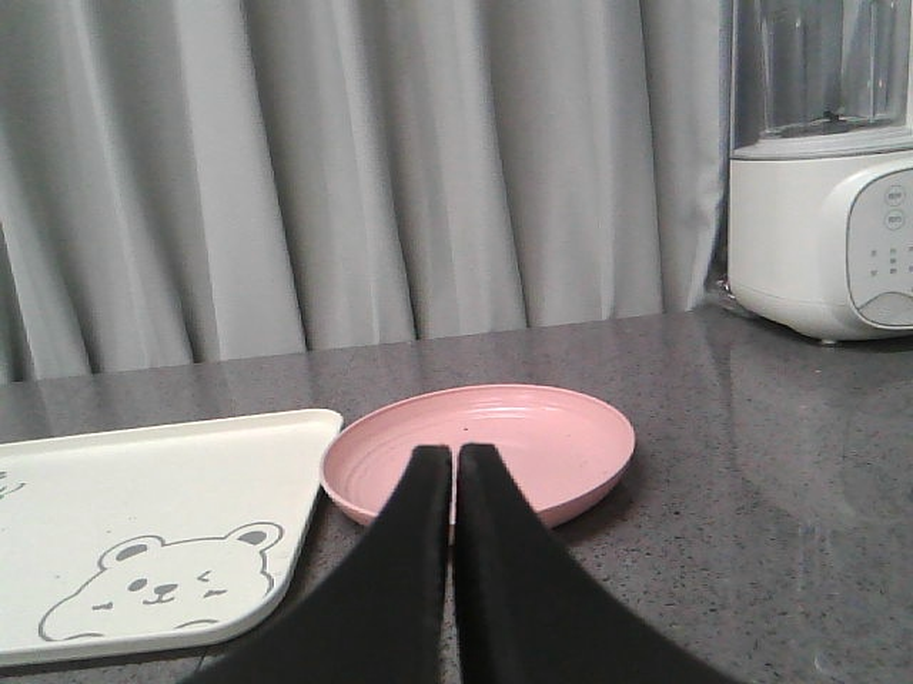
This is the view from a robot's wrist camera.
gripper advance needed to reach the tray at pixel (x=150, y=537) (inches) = 10.0
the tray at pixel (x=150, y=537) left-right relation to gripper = left
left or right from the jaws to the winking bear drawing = left
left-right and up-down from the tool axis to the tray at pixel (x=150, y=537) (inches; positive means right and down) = -7.1, 8.1
